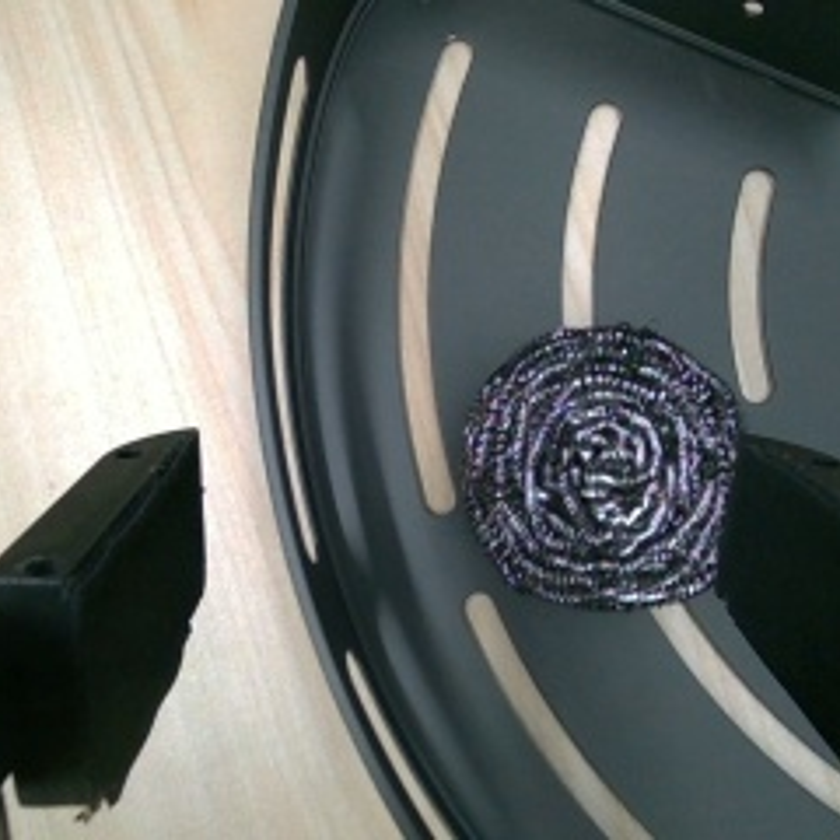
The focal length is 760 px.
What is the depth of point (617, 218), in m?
0.189
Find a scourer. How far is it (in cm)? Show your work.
Pixel: (603, 460)
Edge pixels: (602, 327), (602, 607)
Size in the image = 607 - 327 = 280 px
Real size ≈ 5.6 cm
Distance = focal length × real size / size in the image = 760 × 5.6 / 280 = 15.2 cm
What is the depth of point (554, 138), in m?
0.190
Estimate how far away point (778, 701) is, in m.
0.180
